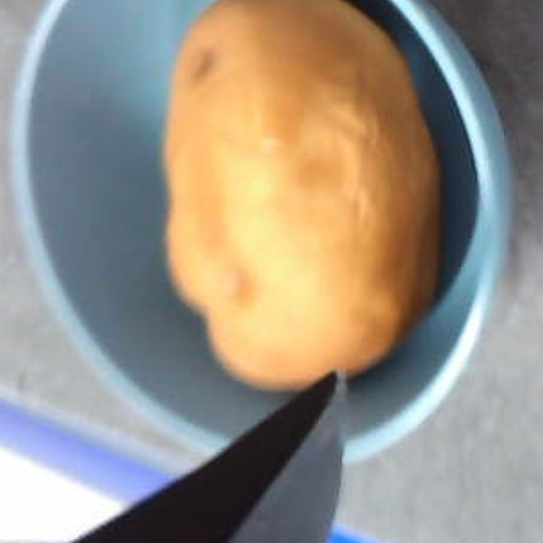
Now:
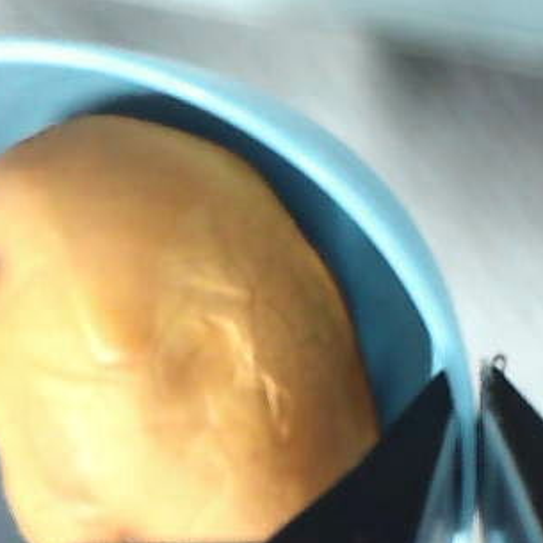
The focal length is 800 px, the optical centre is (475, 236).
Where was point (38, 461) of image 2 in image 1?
moved
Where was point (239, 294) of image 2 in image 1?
moved
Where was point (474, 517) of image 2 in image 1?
moved
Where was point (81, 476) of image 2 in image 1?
moved
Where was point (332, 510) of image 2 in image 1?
on the gripper
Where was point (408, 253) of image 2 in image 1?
moved
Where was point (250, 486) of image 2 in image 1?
moved
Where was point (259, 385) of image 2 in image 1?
moved
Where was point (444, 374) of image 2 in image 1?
on the gripper
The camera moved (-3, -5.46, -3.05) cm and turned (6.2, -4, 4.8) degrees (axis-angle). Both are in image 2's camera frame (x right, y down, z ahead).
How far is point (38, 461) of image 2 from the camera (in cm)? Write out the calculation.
Same point in image 1: it moved, so can't triangulate
Depth ~ 11.7 cm
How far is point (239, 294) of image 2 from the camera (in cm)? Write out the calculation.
Same point in image 1: it moved, so can't triangulate
Depth ~ 12.3 cm
